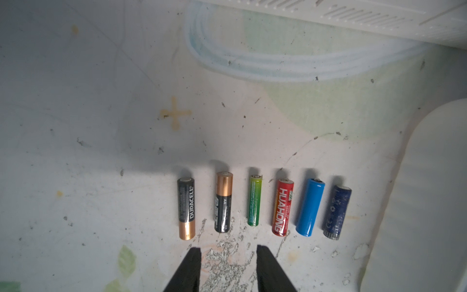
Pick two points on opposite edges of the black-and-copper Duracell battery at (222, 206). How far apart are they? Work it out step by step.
Physical span ≈ 4.9 cm
Edge pixels: (221, 232), (224, 171)
Span in pixels = √((224 − 221)² + (232 − 171)²) = 61 px
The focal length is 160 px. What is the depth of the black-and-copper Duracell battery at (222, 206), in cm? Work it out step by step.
Distance = focal length × physical span ÷ span in pixels = 160 × 4.9 ÷ 61 = 12.9 cm
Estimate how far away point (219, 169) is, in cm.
14.1
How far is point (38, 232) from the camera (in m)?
0.137
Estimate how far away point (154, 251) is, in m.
0.151
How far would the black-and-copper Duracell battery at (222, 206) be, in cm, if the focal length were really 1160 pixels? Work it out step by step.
Distance = focal length × physical span ÷ span in pixels = 1160 × 4.9 ÷ 61 = 93.2 cm
